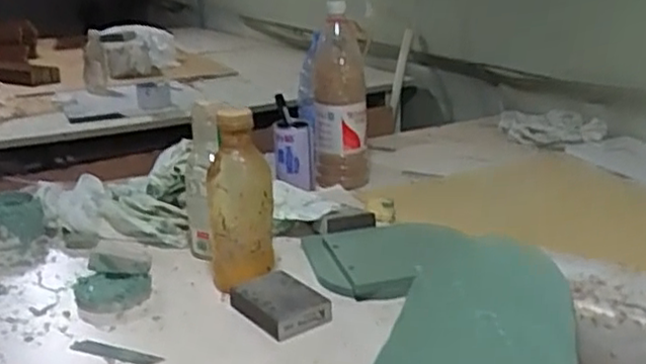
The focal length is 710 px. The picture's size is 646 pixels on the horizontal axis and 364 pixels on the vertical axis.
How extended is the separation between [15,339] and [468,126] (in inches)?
42.16

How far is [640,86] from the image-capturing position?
123.7 cm

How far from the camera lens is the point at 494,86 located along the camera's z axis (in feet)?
5.718

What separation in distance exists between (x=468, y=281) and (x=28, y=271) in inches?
23.40

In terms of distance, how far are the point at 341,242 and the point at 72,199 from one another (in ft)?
1.355

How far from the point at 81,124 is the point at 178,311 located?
1024 millimetres

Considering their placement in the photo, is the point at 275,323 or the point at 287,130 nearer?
the point at 275,323

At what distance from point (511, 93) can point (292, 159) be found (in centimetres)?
67.1

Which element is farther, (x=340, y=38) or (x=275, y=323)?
(x=340, y=38)

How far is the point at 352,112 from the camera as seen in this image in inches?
46.03

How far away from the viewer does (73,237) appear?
98.2cm

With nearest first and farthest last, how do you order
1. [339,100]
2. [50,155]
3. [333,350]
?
[333,350]
[339,100]
[50,155]

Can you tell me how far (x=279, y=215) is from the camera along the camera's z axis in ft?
3.102

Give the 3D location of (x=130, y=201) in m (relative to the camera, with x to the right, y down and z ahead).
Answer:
(-0.271, 0.028, 1.009)

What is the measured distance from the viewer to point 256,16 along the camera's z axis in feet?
9.339

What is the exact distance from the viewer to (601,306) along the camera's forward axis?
58.3 centimetres

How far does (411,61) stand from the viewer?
1.973 metres

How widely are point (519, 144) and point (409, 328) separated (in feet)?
3.128

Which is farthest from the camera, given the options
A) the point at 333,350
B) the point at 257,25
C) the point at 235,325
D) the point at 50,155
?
the point at 257,25

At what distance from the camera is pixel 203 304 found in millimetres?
827

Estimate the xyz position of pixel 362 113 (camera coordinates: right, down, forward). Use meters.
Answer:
(0.067, -0.115, 1.196)

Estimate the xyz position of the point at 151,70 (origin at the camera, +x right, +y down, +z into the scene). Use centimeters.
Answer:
(-55.8, -36.4, 233.3)

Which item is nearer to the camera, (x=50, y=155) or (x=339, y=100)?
(x=339, y=100)
